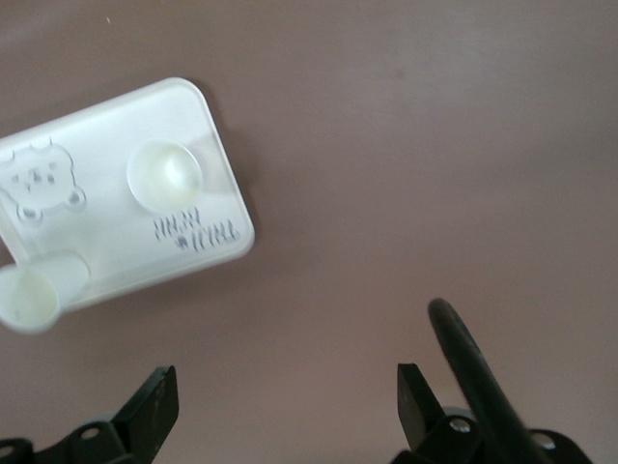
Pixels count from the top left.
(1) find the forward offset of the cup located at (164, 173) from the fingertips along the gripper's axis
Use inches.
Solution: 10.8 inches forward.
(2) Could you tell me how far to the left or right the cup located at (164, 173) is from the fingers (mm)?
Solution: 153 millimetres left, approximately.
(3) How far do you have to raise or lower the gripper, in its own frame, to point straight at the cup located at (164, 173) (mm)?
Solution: You'd move 97 millimetres up.
